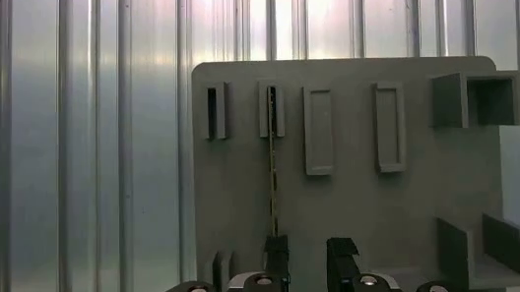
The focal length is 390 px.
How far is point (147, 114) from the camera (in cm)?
26.3
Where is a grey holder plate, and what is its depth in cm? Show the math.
Position in the image: (367, 172)
Opposite edges: (196, 198), (500, 189)
Span in the image = √((500 - 196)² + (198 - 189)²) = 304 px
True span ≈ 20.4 cm
Distance from the camera = focal length × true span / span in the image = 390 × 20.4 / 304 = 26.2 cm
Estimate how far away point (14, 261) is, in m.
0.255
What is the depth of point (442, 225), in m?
0.251
